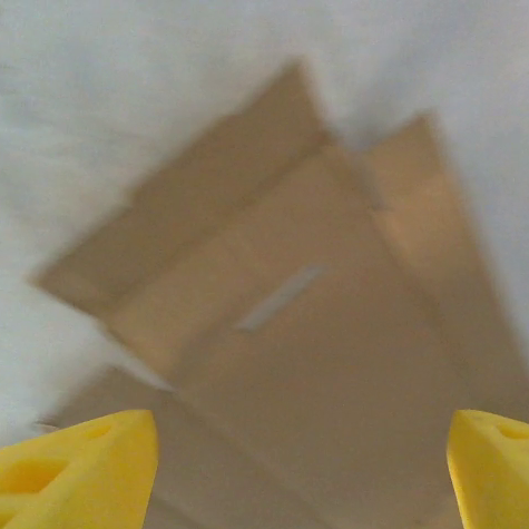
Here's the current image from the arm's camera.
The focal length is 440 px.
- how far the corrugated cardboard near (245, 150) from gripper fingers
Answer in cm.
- 16.1 centimetres
